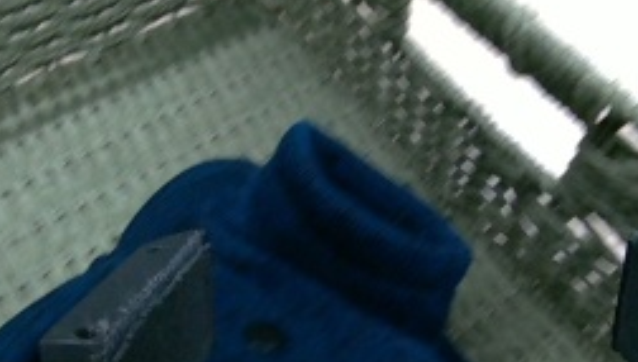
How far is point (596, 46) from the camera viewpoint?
0.997 ft

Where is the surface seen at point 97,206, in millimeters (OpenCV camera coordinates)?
(-97, 12, 251)

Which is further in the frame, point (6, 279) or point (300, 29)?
point (300, 29)

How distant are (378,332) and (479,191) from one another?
88 mm

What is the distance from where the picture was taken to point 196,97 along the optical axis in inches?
11.20

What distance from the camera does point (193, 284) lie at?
0.294ft

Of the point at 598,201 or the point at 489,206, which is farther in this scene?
the point at 489,206

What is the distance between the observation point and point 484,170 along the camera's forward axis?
205mm

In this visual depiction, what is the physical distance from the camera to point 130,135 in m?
0.273

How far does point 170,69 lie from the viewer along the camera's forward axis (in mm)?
295

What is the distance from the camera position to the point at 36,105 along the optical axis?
286 mm

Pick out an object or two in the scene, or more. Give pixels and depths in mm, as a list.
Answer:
- blue sweater (337, 343): 148 mm
- basket (18, 64): 287 mm

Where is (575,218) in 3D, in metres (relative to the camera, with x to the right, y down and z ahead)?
(0.082, 0.012, 0.167)

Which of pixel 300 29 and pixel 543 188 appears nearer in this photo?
pixel 543 188

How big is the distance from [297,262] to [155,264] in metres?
0.077

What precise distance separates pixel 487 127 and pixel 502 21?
4.6cm

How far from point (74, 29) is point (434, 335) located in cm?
23.6

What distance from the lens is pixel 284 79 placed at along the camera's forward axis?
0.286 m
